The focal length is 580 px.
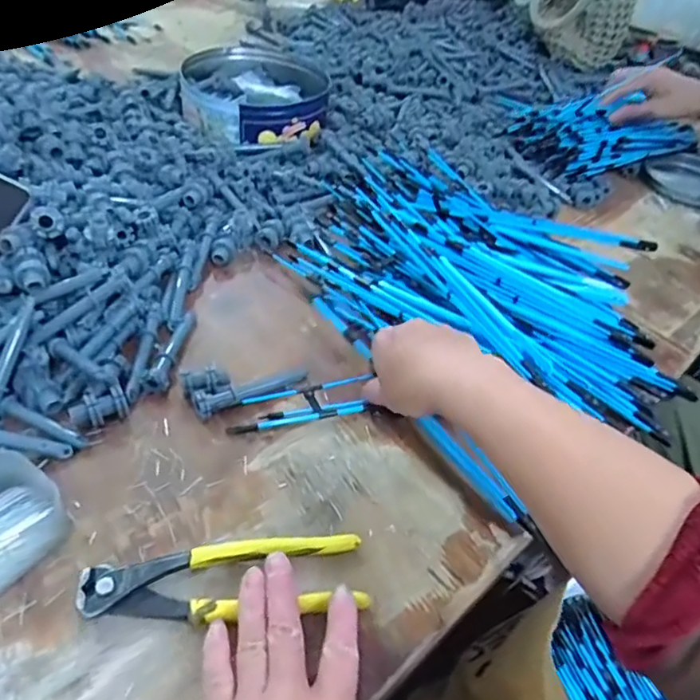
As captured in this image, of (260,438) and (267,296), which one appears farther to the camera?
(267,296)

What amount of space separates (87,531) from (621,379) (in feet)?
1.34

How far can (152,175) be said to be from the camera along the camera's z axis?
0.61 meters

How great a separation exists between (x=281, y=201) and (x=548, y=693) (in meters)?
0.53

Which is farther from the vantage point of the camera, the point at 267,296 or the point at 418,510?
the point at 267,296

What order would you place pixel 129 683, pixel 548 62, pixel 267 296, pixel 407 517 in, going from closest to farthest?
1. pixel 129 683
2. pixel 407 517
3. pixel 267 296
4. pixel 548 62

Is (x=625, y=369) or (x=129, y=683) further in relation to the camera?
(x=625, y=369)

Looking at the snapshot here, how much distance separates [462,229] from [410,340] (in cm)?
28.3

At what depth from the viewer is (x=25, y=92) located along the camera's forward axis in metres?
0.61

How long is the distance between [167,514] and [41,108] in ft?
1.57

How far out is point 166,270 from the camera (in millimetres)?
527

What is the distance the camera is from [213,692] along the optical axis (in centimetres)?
30.3

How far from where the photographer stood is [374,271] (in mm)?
556

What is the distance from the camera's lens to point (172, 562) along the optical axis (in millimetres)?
351

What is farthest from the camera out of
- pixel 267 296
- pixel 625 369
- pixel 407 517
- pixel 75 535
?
pixel 267 296

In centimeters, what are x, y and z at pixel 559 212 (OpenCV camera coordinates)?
(26.8, -17.6, 74.7)

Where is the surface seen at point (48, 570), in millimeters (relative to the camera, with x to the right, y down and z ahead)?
(-179, 131, 345)

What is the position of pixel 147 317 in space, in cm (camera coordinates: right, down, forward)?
(-17.0, -2.7, 49.2)

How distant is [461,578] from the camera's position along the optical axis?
37.8 centimetres

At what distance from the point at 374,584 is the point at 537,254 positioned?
15.62 inches

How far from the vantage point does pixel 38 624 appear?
1.073 feet

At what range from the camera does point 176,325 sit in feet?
1.65

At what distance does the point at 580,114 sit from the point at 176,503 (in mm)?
770
